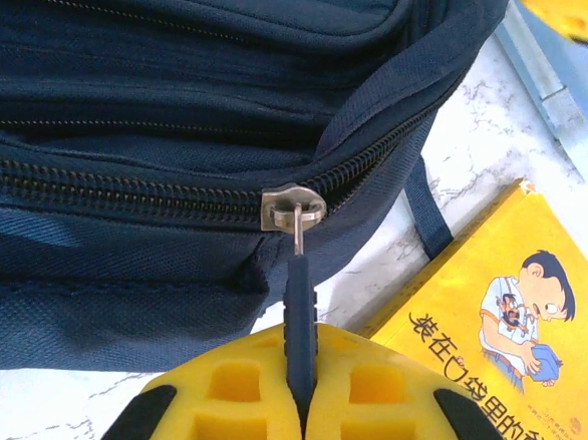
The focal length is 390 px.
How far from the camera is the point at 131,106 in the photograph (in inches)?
6.17

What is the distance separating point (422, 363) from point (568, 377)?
0.368 ft

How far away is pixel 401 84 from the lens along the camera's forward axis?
0.407 ft

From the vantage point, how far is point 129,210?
4.10 inches

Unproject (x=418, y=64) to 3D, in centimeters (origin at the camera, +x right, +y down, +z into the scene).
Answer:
(4.1, -5.1, 12.8)

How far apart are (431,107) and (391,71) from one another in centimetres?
2.1

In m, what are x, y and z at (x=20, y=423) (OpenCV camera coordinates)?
(-0.099, 0.074, 0.142)

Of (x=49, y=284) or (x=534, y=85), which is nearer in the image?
(x=49, y=284)

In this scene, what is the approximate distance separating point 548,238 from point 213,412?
28.5 centimetres

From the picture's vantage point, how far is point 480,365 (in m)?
0.215

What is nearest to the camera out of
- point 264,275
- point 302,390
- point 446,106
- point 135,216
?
point 302,390

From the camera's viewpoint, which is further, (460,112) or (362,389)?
(460,112)

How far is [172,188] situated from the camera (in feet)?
0.347

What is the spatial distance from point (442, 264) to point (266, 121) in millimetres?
132

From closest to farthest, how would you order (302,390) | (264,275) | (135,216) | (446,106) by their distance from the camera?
(302,390), (135,216), (264,275), (446,106)

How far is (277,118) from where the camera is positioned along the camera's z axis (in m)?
0.174

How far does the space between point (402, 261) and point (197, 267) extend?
139 millimetres

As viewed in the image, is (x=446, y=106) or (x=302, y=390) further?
(x=446, y=106)

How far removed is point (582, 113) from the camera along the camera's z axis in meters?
0.307

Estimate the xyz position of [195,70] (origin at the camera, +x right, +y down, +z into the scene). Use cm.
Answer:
(-4.4, -6.6, 17.5)

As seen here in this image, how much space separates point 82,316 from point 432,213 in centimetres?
19.9

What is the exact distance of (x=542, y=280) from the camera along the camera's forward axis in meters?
0.255

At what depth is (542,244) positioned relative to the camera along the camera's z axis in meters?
0.266
